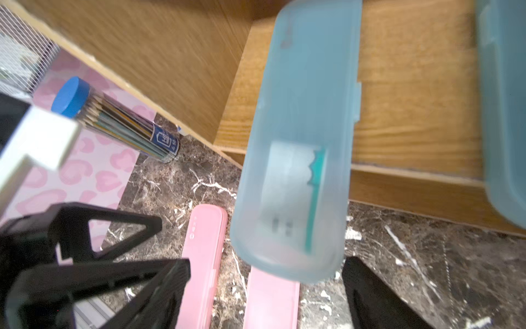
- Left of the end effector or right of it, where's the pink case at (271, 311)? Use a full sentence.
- To bring the tool in line with the pink case at (271, 311), nudge it right.
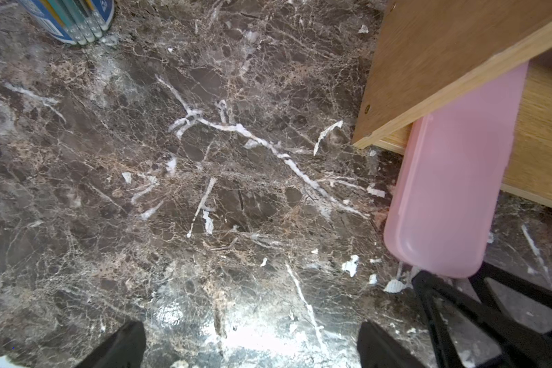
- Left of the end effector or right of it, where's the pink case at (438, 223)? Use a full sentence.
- To bring the tool in line with the pink case at (438, 223), nudge it right.
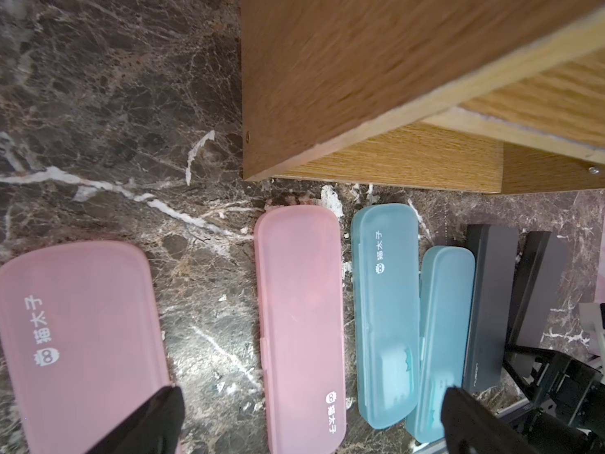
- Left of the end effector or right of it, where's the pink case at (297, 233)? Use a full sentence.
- To bring the tool in line with the pink case at (297, 233), nudge it left.
